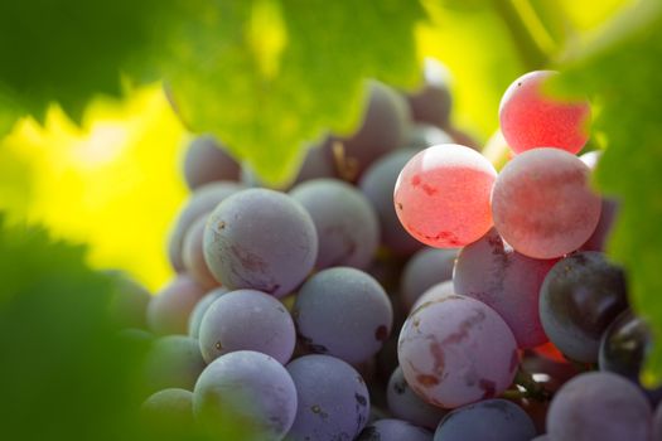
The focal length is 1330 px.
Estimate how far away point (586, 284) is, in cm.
15.9
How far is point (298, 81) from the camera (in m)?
0.205
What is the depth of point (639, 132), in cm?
14.7
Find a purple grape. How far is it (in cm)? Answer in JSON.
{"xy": [457, 352], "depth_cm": 16.4}
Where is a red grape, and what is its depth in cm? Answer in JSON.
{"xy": [541, 116], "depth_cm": 17.2}
